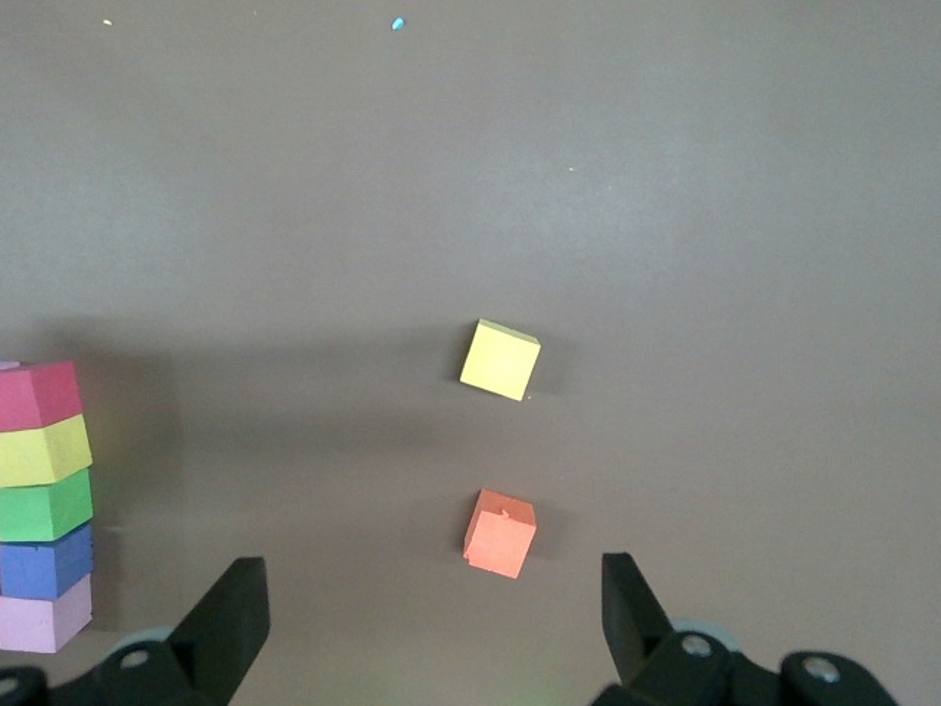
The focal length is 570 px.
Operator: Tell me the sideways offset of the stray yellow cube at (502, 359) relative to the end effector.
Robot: 4 cm right
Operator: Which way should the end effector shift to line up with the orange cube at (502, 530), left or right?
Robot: Right
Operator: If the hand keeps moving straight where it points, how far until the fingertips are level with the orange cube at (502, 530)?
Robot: 39 cm
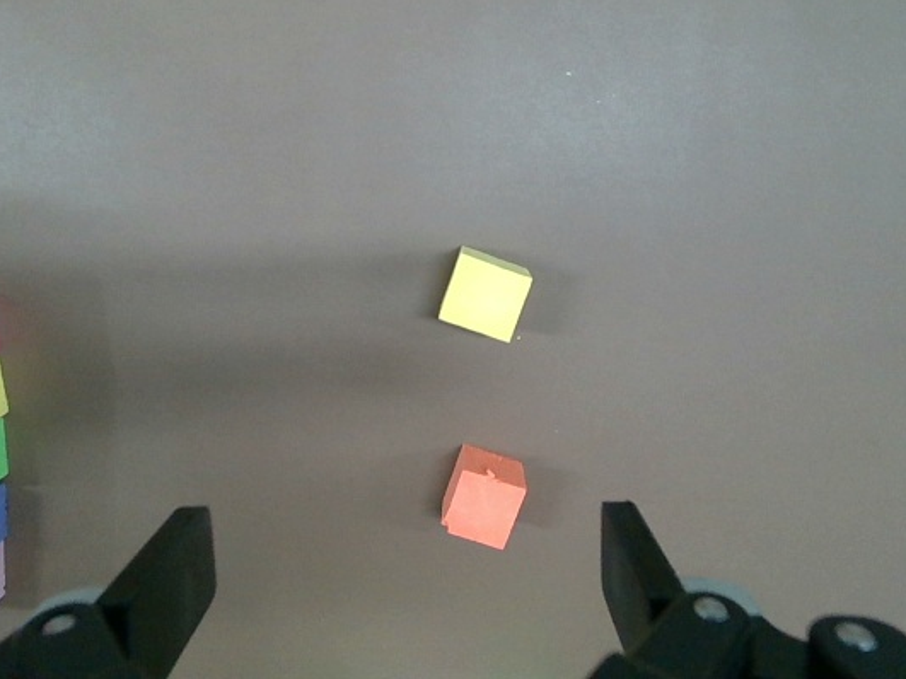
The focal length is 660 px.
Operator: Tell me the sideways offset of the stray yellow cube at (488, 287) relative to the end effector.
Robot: 4 cm right
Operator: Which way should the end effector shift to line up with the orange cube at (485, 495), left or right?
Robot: Right
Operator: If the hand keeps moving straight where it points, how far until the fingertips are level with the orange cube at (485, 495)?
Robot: 39 cm
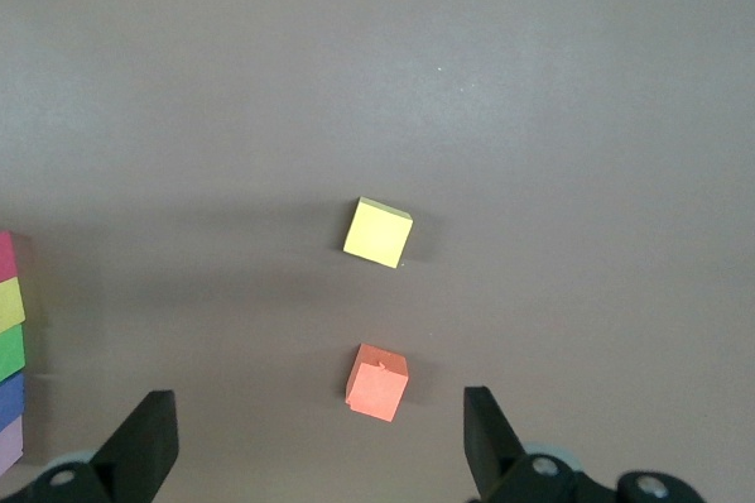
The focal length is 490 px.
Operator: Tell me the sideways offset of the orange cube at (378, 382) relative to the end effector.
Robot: 4 cm right
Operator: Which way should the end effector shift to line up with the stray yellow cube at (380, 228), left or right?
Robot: Right
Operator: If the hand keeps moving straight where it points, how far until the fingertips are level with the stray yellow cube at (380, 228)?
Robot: 38 cm
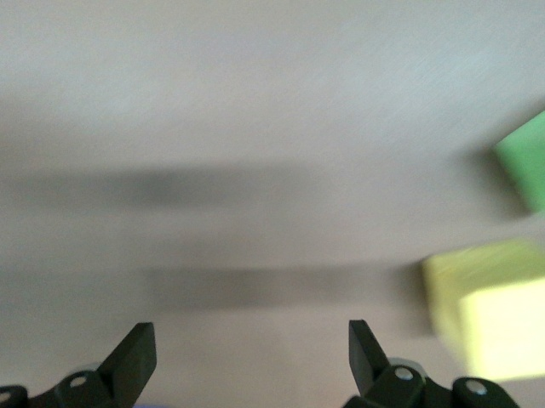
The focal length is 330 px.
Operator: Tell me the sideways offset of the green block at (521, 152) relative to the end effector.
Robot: 17 cm right
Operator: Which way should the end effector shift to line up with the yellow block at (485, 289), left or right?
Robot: Right
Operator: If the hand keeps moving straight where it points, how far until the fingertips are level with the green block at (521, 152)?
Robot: 5 cm
